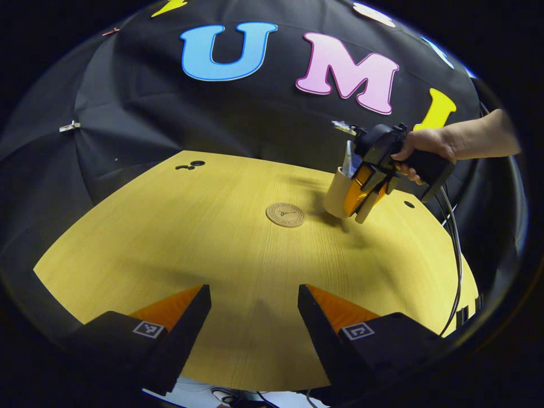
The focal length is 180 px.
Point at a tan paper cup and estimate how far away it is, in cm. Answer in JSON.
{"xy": [335, 192], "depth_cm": 33.2}
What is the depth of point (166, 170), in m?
0.525
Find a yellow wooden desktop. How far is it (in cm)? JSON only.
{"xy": [212, 249], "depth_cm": 29.0}
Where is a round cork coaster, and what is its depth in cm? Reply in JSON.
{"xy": [285, 215], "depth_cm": 39.9}
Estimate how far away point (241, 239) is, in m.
0.320
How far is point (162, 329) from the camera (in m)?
0.066
